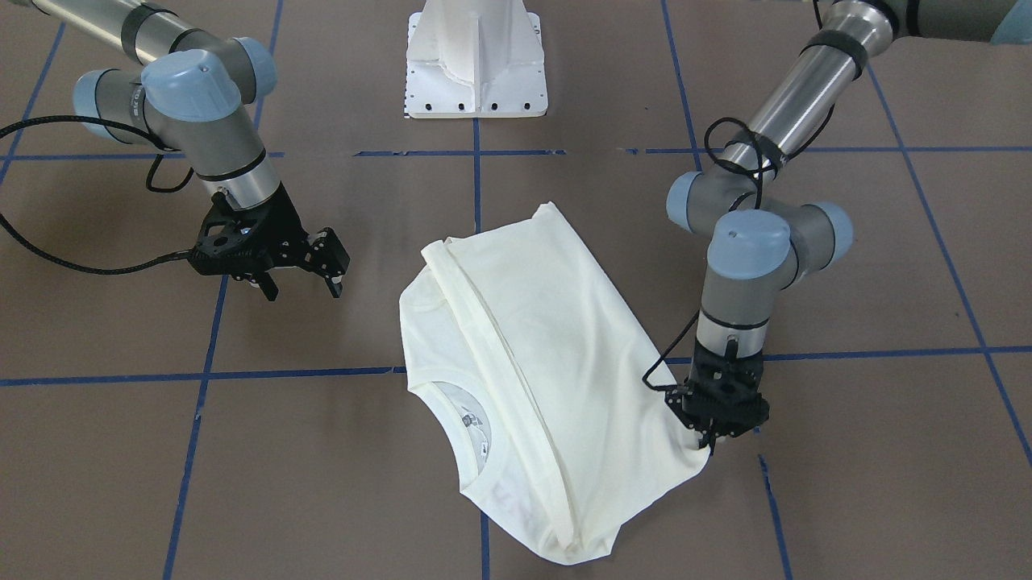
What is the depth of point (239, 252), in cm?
58.0
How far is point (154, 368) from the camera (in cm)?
81.2
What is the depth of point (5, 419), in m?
0.776
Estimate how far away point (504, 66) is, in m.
1.042
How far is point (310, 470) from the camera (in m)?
0.763
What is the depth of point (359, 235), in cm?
92.0
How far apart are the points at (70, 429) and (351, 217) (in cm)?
49.3
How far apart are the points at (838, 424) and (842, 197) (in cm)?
42.5
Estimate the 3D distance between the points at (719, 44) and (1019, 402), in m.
0.814
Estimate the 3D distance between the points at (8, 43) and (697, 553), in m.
1.495
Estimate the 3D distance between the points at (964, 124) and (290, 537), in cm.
137.8
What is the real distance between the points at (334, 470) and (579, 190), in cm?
59.3
